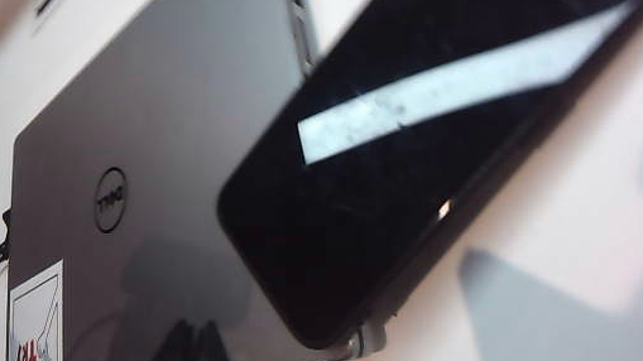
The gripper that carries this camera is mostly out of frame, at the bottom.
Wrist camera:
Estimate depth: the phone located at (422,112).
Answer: 19.5 cm
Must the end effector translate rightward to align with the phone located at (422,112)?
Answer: Yes
